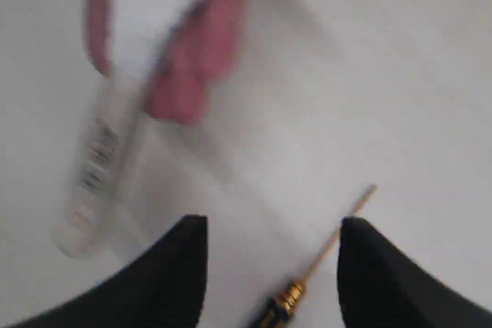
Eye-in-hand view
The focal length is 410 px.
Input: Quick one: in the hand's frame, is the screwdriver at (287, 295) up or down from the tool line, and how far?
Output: 4.4 in down
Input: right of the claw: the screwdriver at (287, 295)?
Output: yes
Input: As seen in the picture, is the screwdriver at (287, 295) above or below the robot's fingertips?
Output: below
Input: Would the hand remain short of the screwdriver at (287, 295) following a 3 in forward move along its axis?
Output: yes
